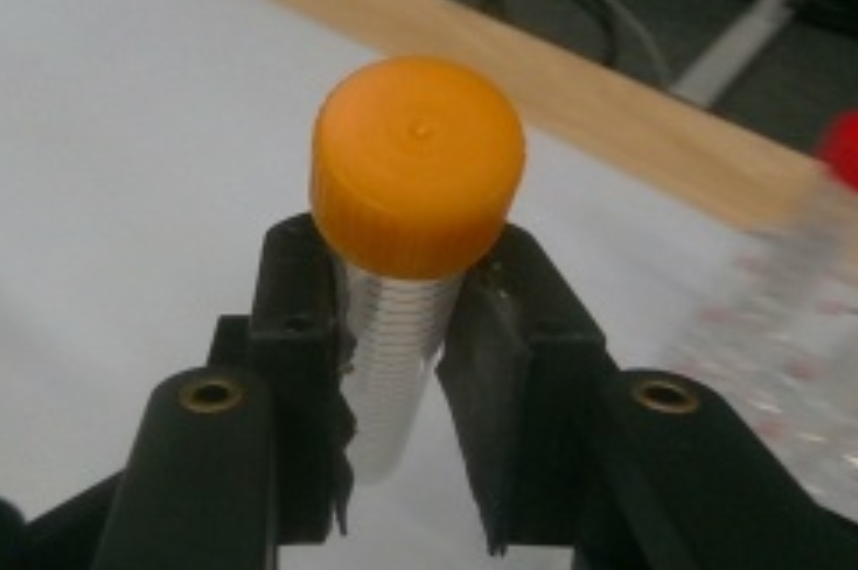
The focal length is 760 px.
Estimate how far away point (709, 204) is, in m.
0.364
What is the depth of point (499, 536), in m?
0.082
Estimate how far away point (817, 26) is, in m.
1.555
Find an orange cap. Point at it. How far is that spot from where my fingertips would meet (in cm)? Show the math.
Where the fingertips would meet: pixel (377, 280), depth: about 11.2 cm
Orange cap: pixel (418, 134), depth: about 6.0 cm
Forward = object depth - fingertip depth = 6.0 - 11.2 = -5.2 cm
Right of the fingertips: about -0.1 cm
Down from the fingertips: about -1.5 cm
Straight-line distance = sqrt(forward^2 + right^2 + down^2) = sqrt((-5.2)^2 + (-0.1)^2 + (-1.5)^2) = 5.4 cm
